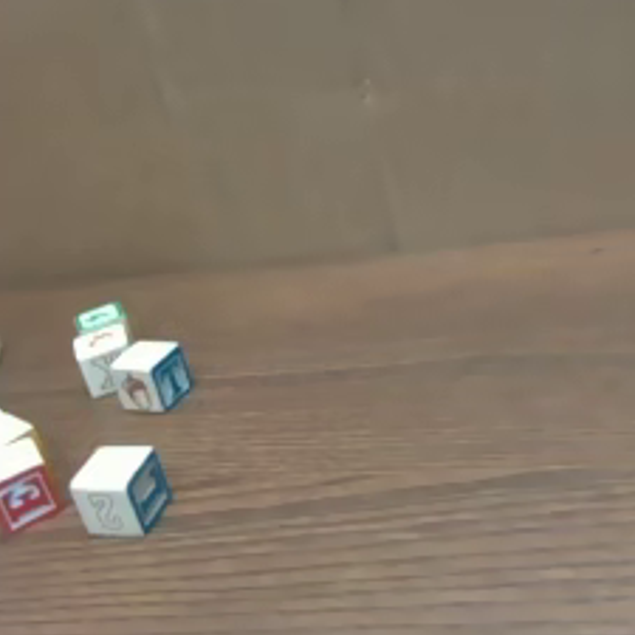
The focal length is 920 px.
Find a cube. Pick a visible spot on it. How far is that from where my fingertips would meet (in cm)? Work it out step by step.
Where the fingertips would meet: pixel (359, 617), depth ≈ 9.5 cm
Cube: pixel (122, 495), depth ≈ 41.0 cm
Ahead = object depth - fingertip depth = 41.0 - 9.5 = 31.5 cm
Right of the fingertips ≈ -10.7 cm
Down from the fingertips ≈ 6.1 cm
Distance = sqrt(ahead^2 + right^2 + down^2) = sqrt(31.5^2 + (-10.7)^2 + 6.1^2) = 33.8 cm
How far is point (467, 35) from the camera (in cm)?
57.9
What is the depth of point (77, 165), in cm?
69.8
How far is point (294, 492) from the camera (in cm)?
42.7
